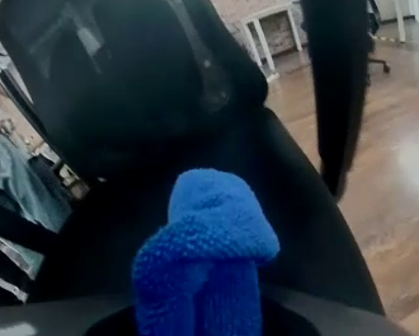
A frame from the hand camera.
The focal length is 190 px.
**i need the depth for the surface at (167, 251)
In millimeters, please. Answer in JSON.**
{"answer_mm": 59}

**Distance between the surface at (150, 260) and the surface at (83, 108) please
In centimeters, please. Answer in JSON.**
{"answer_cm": 39.1}

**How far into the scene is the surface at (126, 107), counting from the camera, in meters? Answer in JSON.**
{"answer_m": 0.337}

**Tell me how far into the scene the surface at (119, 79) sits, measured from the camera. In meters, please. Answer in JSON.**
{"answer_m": 0.312}

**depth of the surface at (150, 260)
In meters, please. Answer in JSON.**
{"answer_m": 0.058}

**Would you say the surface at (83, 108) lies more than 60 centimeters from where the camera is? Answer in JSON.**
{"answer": false}

